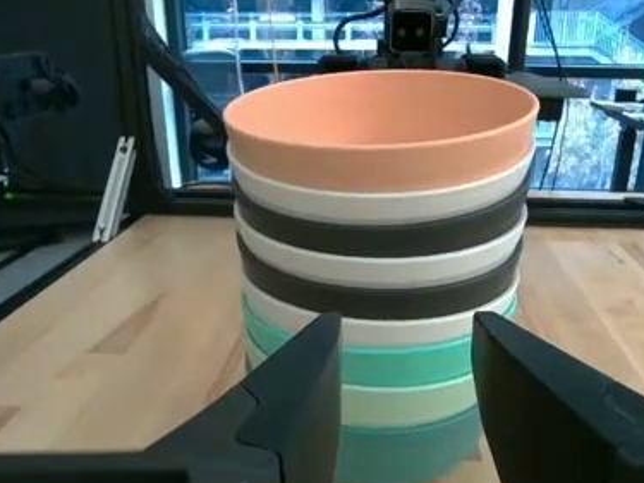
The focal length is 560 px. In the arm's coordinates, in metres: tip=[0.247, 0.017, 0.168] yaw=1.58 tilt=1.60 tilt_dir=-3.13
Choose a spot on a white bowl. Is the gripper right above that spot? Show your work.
White bowl: pixel (337, 207)
Going straight down, the gripper lands: below the image
Offset right in the image ≈ -0.019 m
Offset up in the image ≈ 0.116 m
Image right, in the arm's axes = (cos(yaw), sin(yaw)) = (cos(1.58), sin(1.58)) = (-0.009, 1.000)
Image up, in the arm's axes = (-sin(yaw), cos(yaw)) = (-1.000, -0.009)
Move = offset right × image right + offset up × image up = -0.019 × (-0.009, 1.000) + 0.116 × (-1.000, -0.009) = (-0.116, -0.020) m
New position = tip + move = (0.247, 0.017) + (-0.116, -0.020) = (0.131, -0.003) m
Distance to move = √((-0.116)² + (-0.020)²) = 0.118 m
Lined up (within 0.02 m)? 0.118 ≥ 0.02, so no
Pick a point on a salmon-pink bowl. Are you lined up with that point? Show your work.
Salmon-pink bowl: pixel (387, 129)
Going straight down, the gripper lands: below the image
Offset right in the image ≈ 0.005 m
Offset up in the image ≈ 0.246 m
Image right, in the arm's axes = (cos(yaw), sin(yaw)) = (cos(1.58), sin(1.58)) = (-0.009, 1.000)
Image up, in the arm's axes = (-sin(yaw), cos(yaw)) = (-1.000, -0.009)
Move = offset right × image right + offset up × image up = 0.005 × (-0.009, 1.000) + 0.246 × (-1.000, -0.009) = (-0.246, 0.003) m
New position = tip + move = (0.247, 0.017) + (-0.246, 0.003) = (0.001, 0.020) m
Distance to move = √((-0.246)² + 0.003²) = 0.246 m
Lined up (within 0.02 m)? 0.246 ≥ 0.02, so no
